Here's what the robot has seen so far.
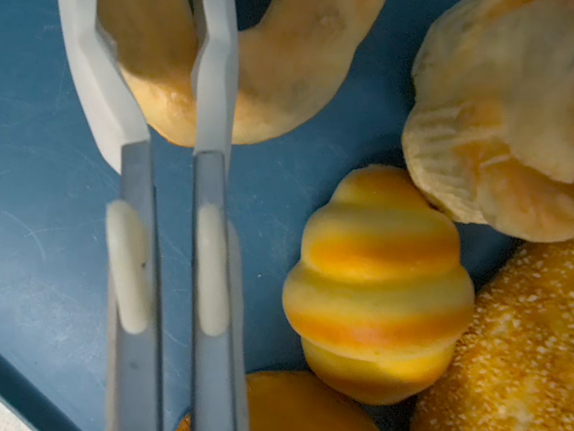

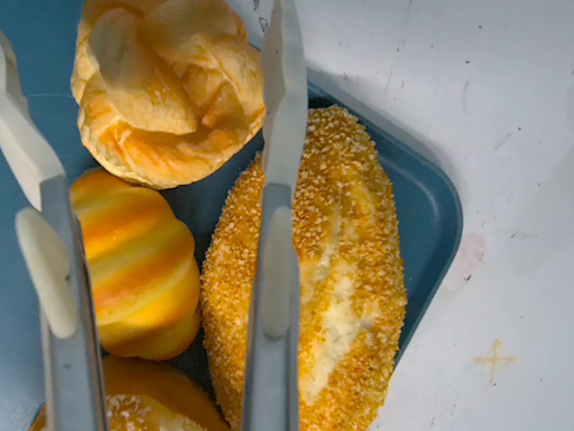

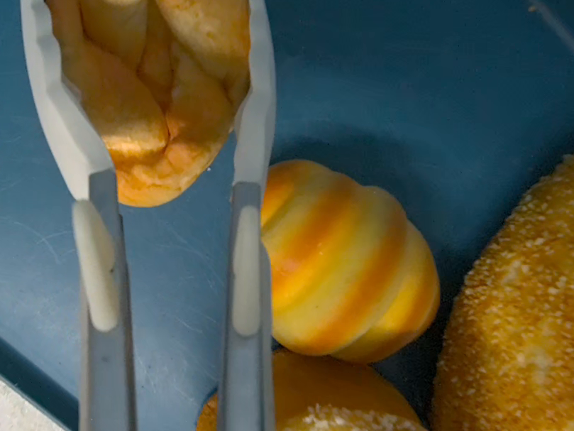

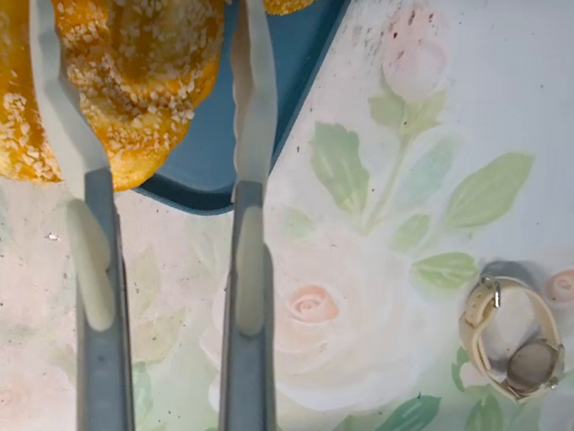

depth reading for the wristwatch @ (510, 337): 0.33m
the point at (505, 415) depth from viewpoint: 0.35m
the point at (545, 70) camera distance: 0.30m
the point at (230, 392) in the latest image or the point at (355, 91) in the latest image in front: the point at (230, 392) in the latest image
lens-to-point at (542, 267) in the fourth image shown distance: 0.33m
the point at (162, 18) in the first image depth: 0.14m
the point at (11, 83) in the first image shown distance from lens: 0.18m
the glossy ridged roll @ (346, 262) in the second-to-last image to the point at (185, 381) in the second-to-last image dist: 0.10m
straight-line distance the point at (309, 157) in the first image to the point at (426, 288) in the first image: 0.07m
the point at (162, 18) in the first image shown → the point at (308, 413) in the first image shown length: 0.14m
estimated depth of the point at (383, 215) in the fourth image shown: 0.30m
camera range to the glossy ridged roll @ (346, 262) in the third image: 0.18m
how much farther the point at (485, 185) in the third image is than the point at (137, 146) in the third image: 0.10m
